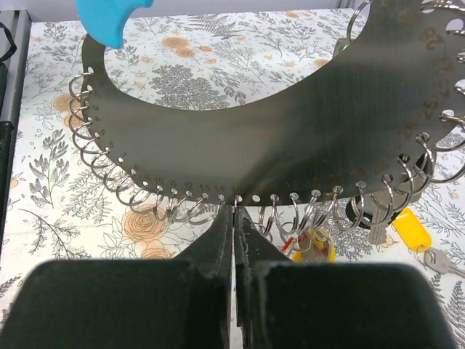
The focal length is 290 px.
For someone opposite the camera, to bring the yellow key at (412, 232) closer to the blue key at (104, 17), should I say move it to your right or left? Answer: Right.
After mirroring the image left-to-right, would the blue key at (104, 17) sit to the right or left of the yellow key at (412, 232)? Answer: Right.
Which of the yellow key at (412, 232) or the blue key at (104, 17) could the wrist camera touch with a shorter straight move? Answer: The blue key.
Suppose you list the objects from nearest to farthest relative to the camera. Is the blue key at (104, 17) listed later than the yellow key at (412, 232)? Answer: No.
